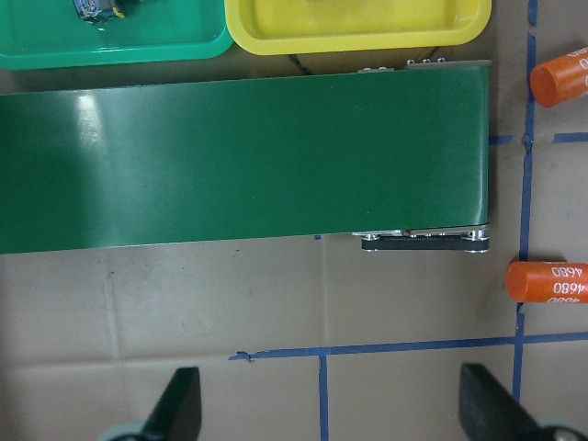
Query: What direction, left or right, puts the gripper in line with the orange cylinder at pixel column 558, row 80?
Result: right
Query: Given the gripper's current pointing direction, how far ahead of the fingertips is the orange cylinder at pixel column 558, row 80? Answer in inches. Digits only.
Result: 11.3
